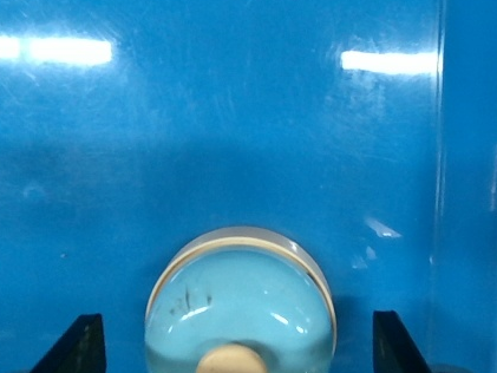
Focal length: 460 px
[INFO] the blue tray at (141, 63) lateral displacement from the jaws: left by 33 millimetres
